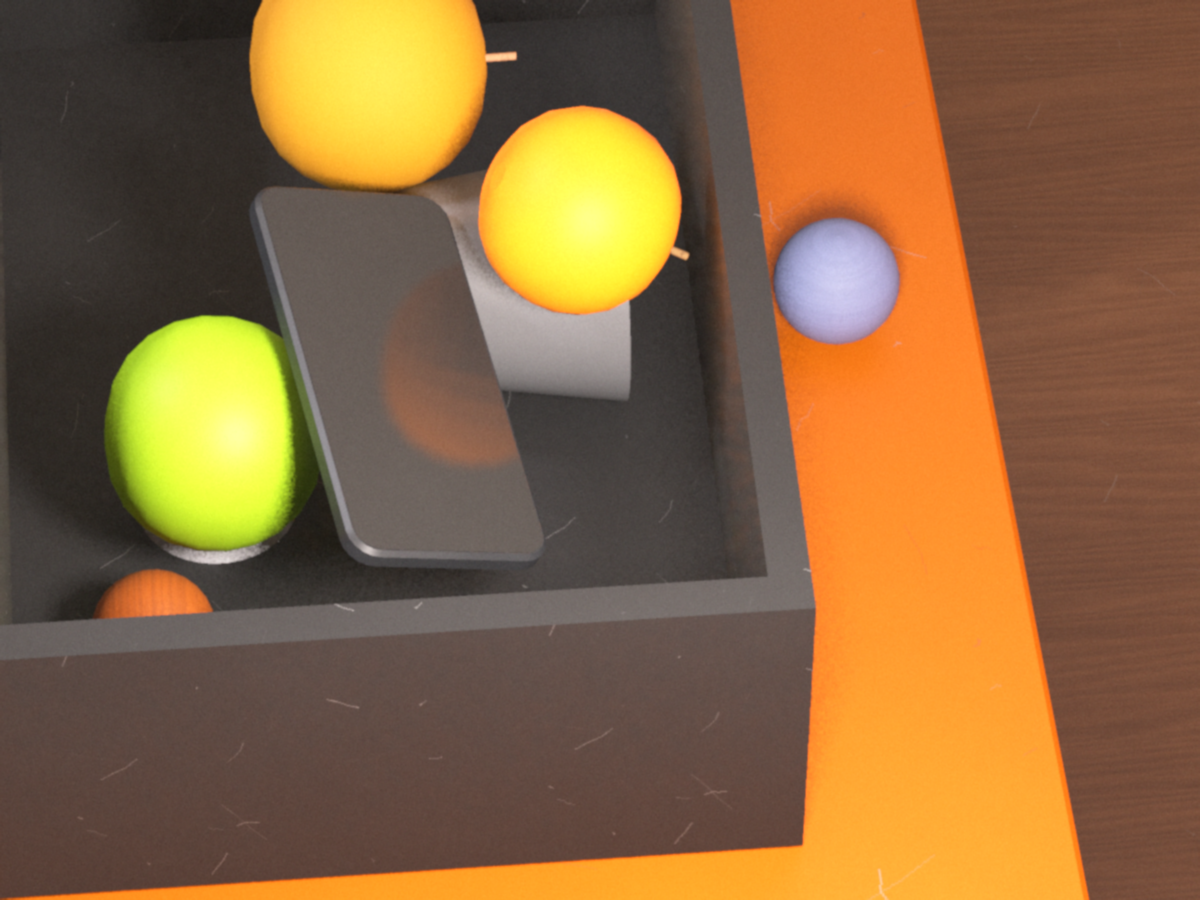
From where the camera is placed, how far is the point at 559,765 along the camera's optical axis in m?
1.740

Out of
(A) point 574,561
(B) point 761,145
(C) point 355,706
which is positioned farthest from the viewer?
(B) point 761,145

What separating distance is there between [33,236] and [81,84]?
7.4cm

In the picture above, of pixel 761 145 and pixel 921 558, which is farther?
pixel 761 145

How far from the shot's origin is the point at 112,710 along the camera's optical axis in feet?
5.578

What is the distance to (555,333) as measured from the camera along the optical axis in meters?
1.843

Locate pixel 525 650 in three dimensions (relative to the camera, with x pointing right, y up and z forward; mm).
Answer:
(-22, -60, 1695)

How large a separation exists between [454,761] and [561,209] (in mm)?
178

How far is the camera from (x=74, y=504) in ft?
6.128

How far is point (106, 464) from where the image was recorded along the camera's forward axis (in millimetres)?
1879

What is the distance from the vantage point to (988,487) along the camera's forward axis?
6.170 ft

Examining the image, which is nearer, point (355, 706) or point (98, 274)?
point (355, 706)

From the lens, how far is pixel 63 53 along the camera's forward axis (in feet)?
6.567

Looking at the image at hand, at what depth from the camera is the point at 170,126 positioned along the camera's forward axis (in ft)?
6.493

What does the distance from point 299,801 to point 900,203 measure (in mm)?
354

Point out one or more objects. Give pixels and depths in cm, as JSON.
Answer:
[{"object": "ball", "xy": [836, 281], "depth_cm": 189.0}]

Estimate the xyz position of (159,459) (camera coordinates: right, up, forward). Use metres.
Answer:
(-0.139, -0.003, 1.780)

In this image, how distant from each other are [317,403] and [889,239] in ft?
0.890
